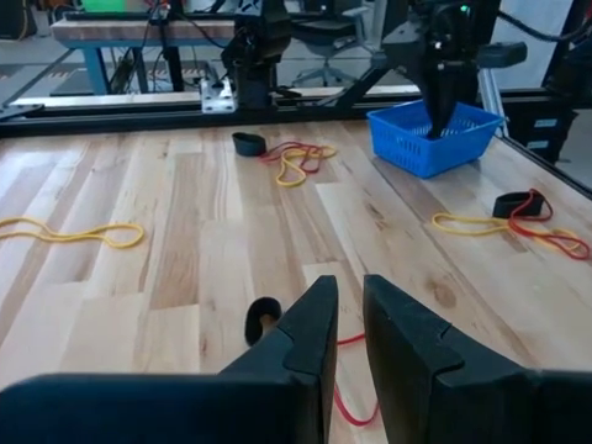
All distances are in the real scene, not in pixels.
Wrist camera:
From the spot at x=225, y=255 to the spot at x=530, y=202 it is 12.7 in.
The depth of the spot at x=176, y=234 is 15.5 in.
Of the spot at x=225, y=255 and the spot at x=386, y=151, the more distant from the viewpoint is the spot at x=386, y=151.
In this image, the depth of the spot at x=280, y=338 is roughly 2.7 in.
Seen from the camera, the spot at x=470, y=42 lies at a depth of 17.0 in.
